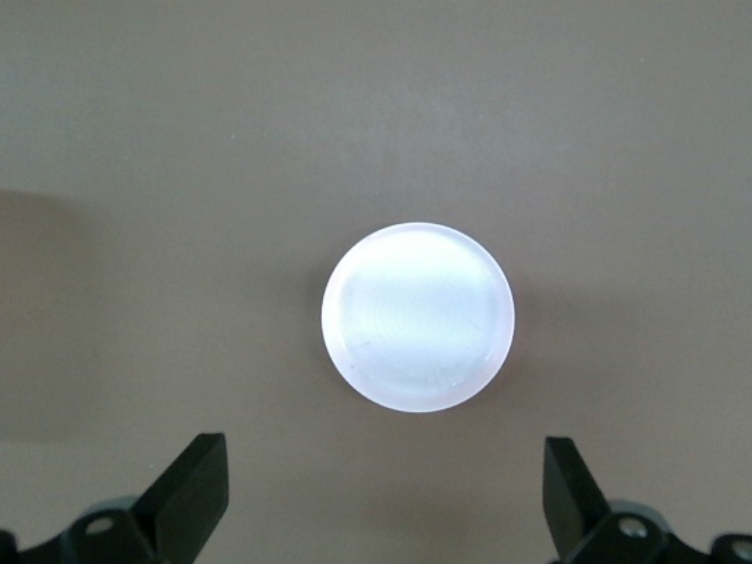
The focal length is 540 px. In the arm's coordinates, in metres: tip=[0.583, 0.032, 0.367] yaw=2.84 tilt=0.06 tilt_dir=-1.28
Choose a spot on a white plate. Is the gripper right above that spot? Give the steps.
White plate: pixel (418, 300)
Spot straight below the gripper: (424, 290)
Offset right in the image ≈ -0.007 m
Offset up in the image ≈ -0.009 m
Image right, in the arm's axes = (cos(yaw), sin(yaw)) = (cos(2.84), sin(2.84)) = (-0.955, 0.297)
Image up, in the arm's axes = (-sin(yaw), cos(yaw)) = (-0.297, -0.955)
Move = offset right · image right + offset up · image up = -0.007 · (-0.955, 0.297) + (-0.009) · (-0.297, -0.955) = (0.009, 0.007) m
New position = tip + move = (0.583, 0.032) + (0.009, 0.007) = (0.592, 0.039) m
Distance to move = √(0.009² + 0.007²) = 0.011 m
Lined up (within 0.02 m)? 0.011 < 0.02, so yes
